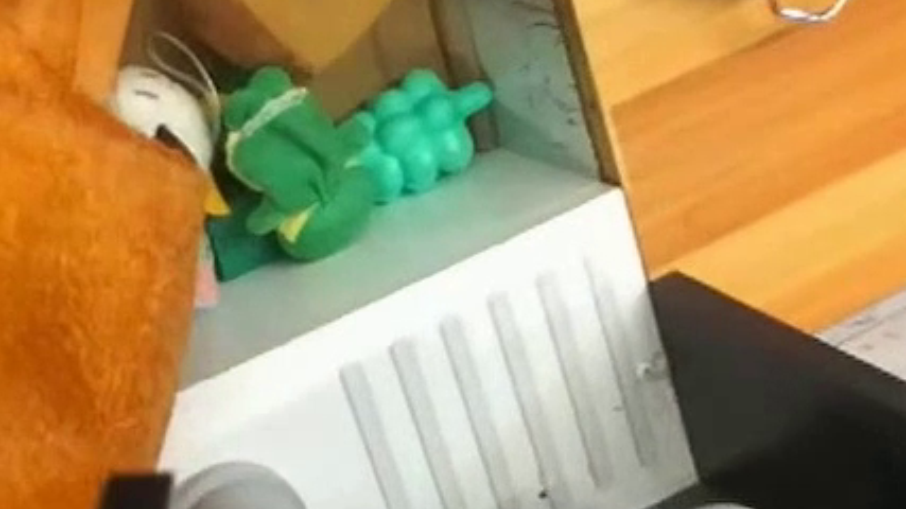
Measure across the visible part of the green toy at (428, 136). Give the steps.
Physical size: about 3.6 cm
Edge pixels: (401, 81), (447, 174)
Size in the image = sqrt((447 - 401)^2 + (174 - 81)^2) = 104 px
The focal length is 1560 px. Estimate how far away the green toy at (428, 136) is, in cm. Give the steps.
Depth = focal length * physical size / size in the image = 1560 * 3.6 / 104 = 54.0 cm
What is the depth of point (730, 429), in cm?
50.4
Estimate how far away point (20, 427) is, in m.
0.416
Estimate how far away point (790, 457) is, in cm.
47.7
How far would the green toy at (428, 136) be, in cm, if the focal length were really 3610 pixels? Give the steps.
Depth = focal length * physical size / size in the image = 3610 * 3.6 / 104 = 125.0 cm
